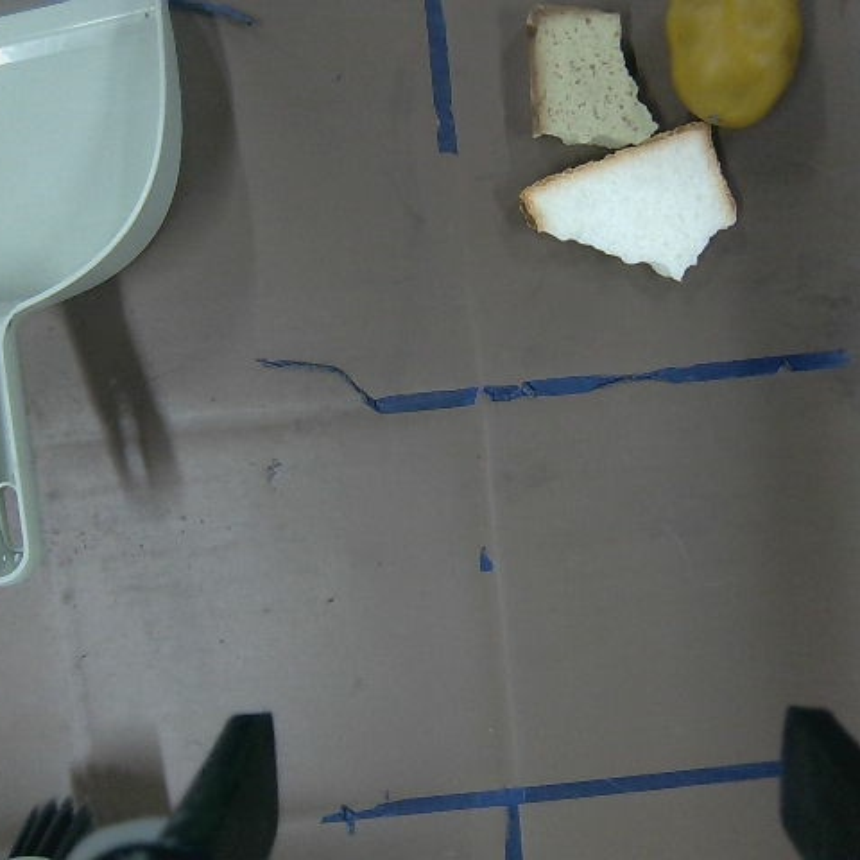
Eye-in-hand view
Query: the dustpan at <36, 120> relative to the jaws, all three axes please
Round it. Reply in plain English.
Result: 24 cm left, 19 cm up and 31 cm forward in the gripper frame.
